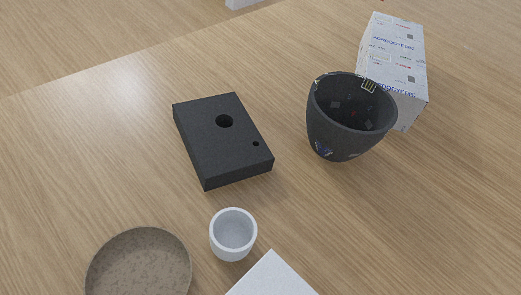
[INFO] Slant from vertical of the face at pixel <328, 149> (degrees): 16
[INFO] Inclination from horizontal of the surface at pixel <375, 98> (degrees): 84
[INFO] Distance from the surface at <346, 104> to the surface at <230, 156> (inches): 5
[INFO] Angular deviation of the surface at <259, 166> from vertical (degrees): 1
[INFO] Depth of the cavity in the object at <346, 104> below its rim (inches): 2
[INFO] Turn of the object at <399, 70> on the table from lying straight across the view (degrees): 74
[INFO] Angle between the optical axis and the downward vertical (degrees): 40
